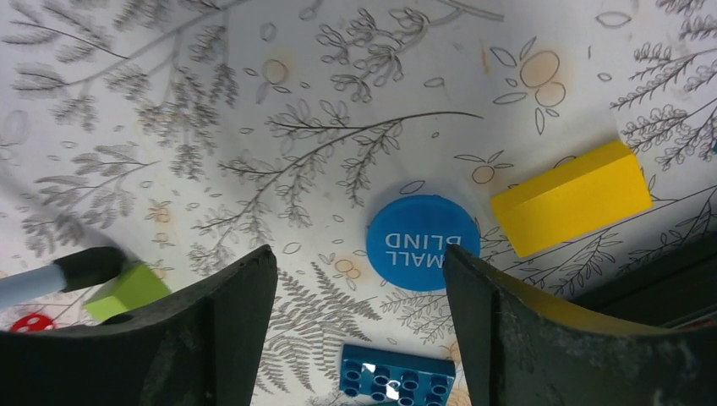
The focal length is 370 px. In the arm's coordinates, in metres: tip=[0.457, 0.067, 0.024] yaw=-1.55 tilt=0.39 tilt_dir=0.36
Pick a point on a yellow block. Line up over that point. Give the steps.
Yellow block: pixel (575, 198)
Spot straight below the gripper: (364, 231)
Gap right in the image ≈ 0.079 m
Gap up in the image ≈ 0.026 m
Image right, in the arm's axes = (cos(yaw), sin(yaw)) = (cos(-1.55), sin(-1.55)) = (0.021, -1.000)
Image up, in the arm's axes = (-sin(yaw), cos(yaw)) = (1.000, 0.021)
Move = gap right × image right + gap up × image up = 0.079 × (0.021, -1.000) + 0.026 × (1.000, 0.021) = (0.028, -0.078) m
New position = tip + move = (0.457, 0.067) + (0.028, -0.078) = (0.485, -0.011) m
Length of the move = √(0.028² + (-0.078)²) = 0.083 m
Lined up already (within 0.02 m)? 0.083 ≥ 0.02, so no
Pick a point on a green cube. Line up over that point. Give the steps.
Green cube: pixel (128, 290)
Spot straight below the gripper: (364, 231)
Gap right in the image ≈ -0.120 m
Gap up in the image ≈ -0.038 m
Image right, in the arm's axes = (cos(yaw), sin(yaw)) = (cos(-1.55), sin(-1.55)) = (0.021, -1.000)
Image up, in the arm's axes = (-sin(yaw), cos(yaw)) = (1.000, 0.021)
Move = gap right × image right + gap up × image up = -0.120 × (0.021, -1.000) + (-0.038) × (1.000, 0.021) = (-0.041, 0.119) m
New position = tip + move = (0.457, 0.067) + (-0.041, 0.119) = (0.416, 0.186) m
Length of the move = √((-0.041)² + 0.119²) = 0.126 m
Lined up already (within 0.02 m)? 0.126 ≥ 0.02, so no
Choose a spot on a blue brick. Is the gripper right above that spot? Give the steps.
Blue brick: pixel (397, 378)
Spot straight below the gripper: (364, 231)
Gap right in the image ≈ 0.019 m
Gap up in the image ≈ -0.095 m
Image right, in the arm's axes = (cos(yaw), sin(yaw)) = (cos(-1.55), sin(-1.55)) = (0.021, -1.000)
Image up, in the arm's axes = (-sin(yaw), cos(yaw)) = (1.000, 0.021)
Move = gap right × image right + gap up × image up = 0.019 × (0.021, -1.000) + (-0.095) × (1.000, 0.021) = (-0.095, -0.021) m
New position = tip + move = (0.457, 0.067) + (-0.095, -0.021) = (0.362, 0.046) m
Length of the move = √((-0.095)² + (-0.021)²) = 0.097 m
Lined up (within 0.02 m)? 0.097 ≥ 0.02, so no
